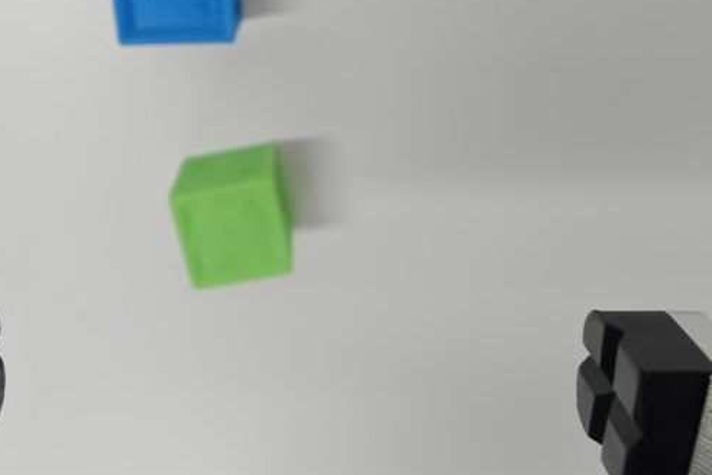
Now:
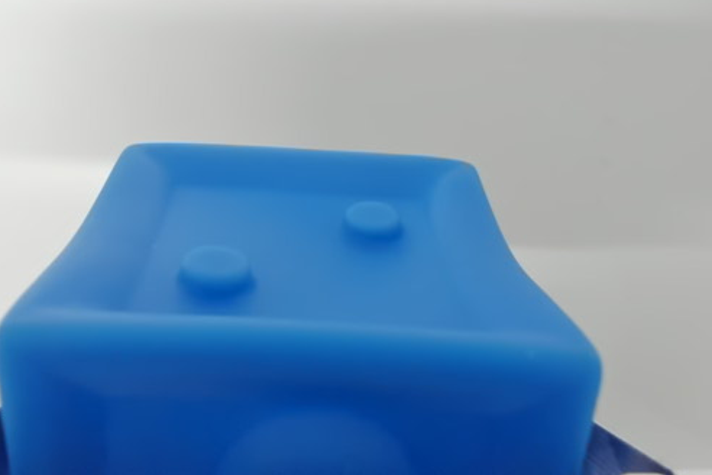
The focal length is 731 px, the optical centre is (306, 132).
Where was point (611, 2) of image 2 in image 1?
out of view
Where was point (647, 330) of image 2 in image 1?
[374, 41]
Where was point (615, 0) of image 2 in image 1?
out of view
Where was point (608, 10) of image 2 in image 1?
out of view
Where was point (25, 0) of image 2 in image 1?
out of view
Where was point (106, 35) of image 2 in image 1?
out of view
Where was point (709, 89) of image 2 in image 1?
out of view
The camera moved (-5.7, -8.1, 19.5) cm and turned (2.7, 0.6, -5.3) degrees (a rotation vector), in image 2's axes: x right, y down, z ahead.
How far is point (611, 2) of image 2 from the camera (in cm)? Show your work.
In image 1: out of view, so can't triangulate
Depth ≈ 17.6 cm
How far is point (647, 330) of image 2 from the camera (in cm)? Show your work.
In image 1: (374, 41)
Lens distortion: small
Without the rotation = (374, 41) rotated by (-2.7, -0.6, 5.3) degrees = (372, 82)
Shift in x = 372 − 647 = -275 px
Pixels from centre = 372 − 306 = 66 px
Depth = (focal length × move right − pixels from centre × move ahead) ÷ shift = (731 × (-5.7) − 66 × 19.5) ÷ (-275) = (-4166.7 − 1287) ÷ (-275) = -5453.7 ÷ (-275) = 19.8 cm
